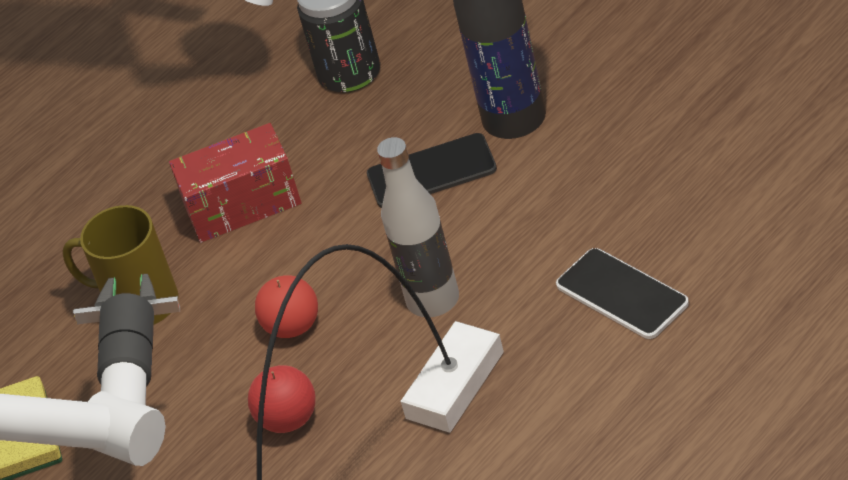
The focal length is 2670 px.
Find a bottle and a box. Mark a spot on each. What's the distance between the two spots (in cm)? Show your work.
Bottle: pixel (415, 234), depth ≈ 282.5 cm
Box: pixel (235, 182), depth ≈ 302.5 cm
Gap across the image ≈ 21.3 cm
Depth gap = 302.5 - 282.5 = 20.0 cm
Distance = √(gap across the image² + depth gap²) = √(21.3² + 20.0²) = 29.2 cm
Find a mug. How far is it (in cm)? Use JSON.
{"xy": [122, 253], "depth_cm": 301.1}
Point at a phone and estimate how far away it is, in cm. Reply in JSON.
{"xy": [622, 293], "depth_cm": 287.6}
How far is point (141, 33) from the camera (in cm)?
335.1
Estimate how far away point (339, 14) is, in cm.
311.5
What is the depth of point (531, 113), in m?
3.073
